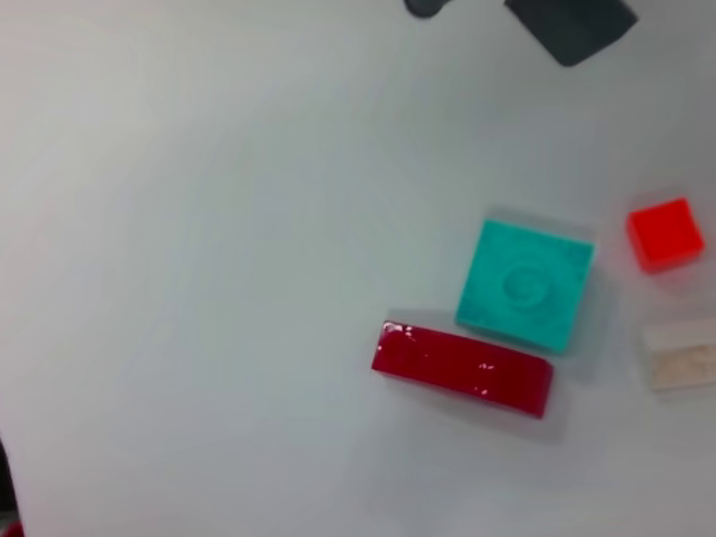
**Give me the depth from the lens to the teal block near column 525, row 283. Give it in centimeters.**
Roughly 24 cm from the viewpoint.

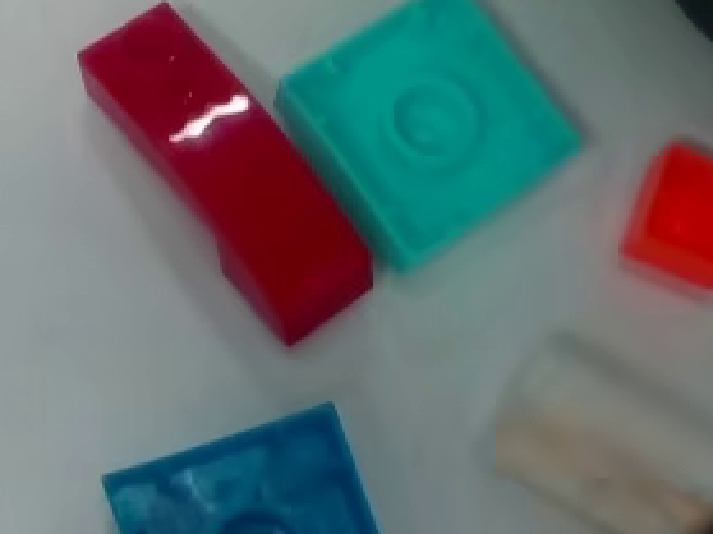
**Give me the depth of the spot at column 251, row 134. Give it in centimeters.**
Roughly 21 cm from the viewpoint.

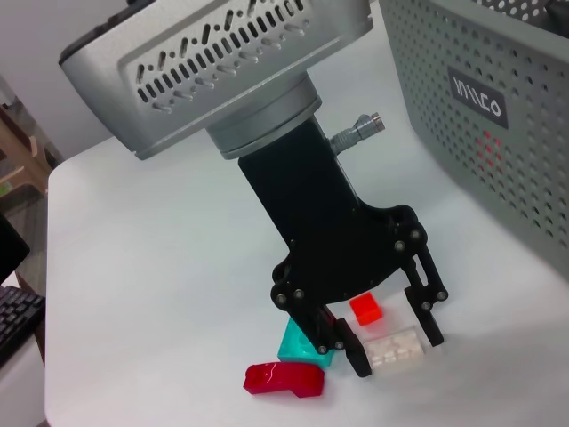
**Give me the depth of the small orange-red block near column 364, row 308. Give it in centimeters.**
Roughly 33 cm from the viewpoint.

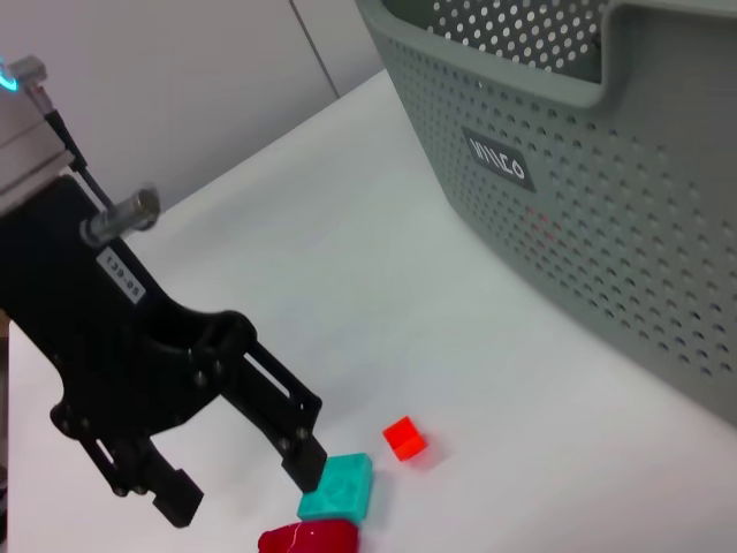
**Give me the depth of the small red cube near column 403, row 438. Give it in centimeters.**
Roughly 34 cm from the viewpoint.

